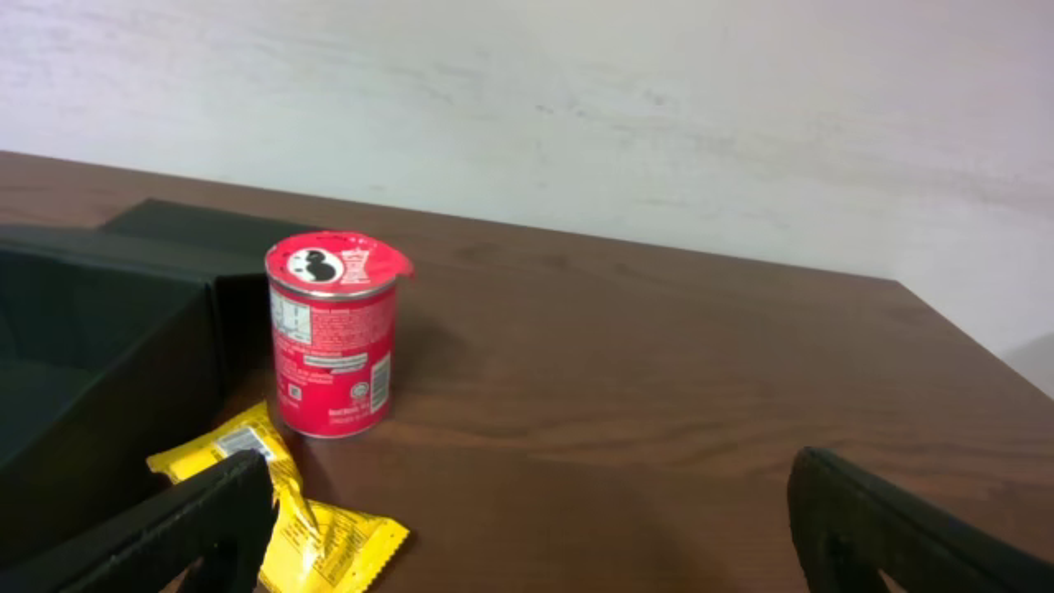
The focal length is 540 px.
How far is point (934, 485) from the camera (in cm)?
36.1
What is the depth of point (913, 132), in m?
0.578
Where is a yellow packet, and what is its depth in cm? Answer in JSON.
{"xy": [335, 544], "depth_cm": 23.6}
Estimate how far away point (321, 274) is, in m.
0.279
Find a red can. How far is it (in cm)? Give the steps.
Pixel: (335, 270)
Edge pixels: (338, 233), (338, 435)
Apparent size = 435 - 233 = 202 px
Actual size ≈ 11.7 cm
Distance = focal length · actual size / apparent size = 540 · 11.7 / 202 = 31.3 cm
